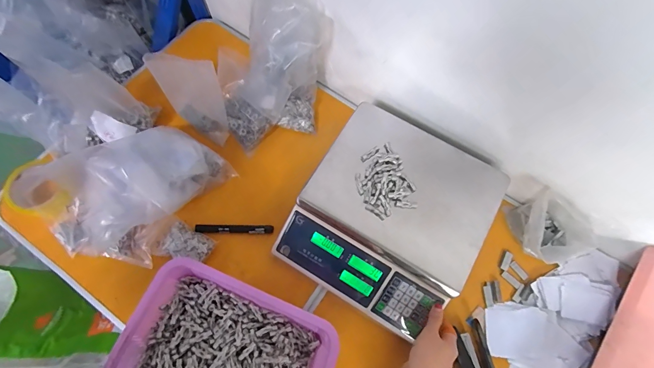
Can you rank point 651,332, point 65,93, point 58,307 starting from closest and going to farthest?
point 651,332
point 65,93
point 58,307

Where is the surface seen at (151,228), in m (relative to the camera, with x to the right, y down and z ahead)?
(-0.316, 0.081, 0.579)

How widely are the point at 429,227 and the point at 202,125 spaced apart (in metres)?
0.484

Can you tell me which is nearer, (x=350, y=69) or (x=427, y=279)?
(x=427, y=279)

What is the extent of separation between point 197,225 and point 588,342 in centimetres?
71.4

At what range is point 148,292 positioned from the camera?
497 millimetres

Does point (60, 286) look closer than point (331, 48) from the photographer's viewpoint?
No

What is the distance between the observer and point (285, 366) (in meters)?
0.498

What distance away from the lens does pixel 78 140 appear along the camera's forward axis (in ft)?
2.003

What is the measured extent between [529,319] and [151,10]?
1.097 meters

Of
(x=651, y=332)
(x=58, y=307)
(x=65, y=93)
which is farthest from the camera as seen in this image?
(x=58, y=307)

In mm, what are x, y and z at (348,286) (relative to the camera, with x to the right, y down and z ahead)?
(37, 173, 544)

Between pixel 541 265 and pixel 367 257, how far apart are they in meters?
0.328

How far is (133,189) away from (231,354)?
1.006 ft

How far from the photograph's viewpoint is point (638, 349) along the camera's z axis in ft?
1.479

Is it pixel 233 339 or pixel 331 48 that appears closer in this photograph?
pixel 233 339

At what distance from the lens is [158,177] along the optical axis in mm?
545

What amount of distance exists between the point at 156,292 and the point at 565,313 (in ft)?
2.200

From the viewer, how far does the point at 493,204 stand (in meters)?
0.519

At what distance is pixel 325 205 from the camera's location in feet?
1.728

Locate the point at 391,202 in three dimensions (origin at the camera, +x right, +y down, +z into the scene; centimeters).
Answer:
(10.4, 3.0, 51.4)

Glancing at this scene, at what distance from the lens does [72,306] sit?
78.3cm

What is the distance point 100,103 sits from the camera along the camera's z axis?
1.867 ft
